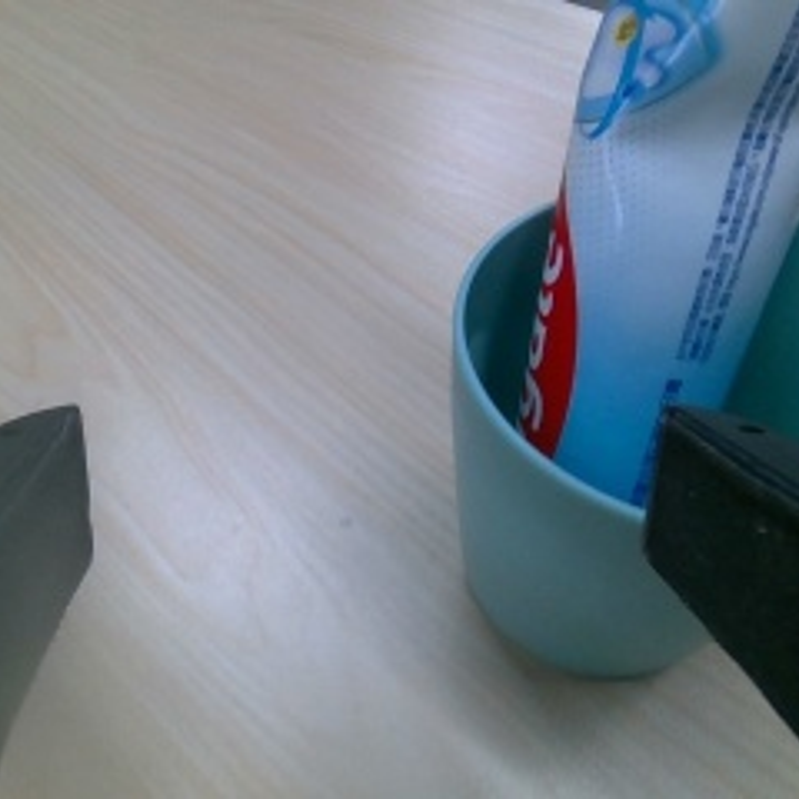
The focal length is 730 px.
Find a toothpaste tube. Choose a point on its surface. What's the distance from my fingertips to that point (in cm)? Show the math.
Where the fingertips would meet: at (359, 441), depth ≈ 11.2 cm
Toothpaste tube: at (720, 74), depth ≈ 12.6 cm
Ahead = object depth − fingertip depth = 12.6 − 11.2 = 1.4 cm
Right of the fingertips ≈ 6.5 cm
Down from the fingertips ≈ -6.3 cm
Distance = √(ahead² + right² + down²) = √(1.4² + 6.5² + (-6.3)²) = 9.2 cm
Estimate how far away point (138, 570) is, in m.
0.231
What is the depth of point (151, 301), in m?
0.305
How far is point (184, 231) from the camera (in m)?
0.329
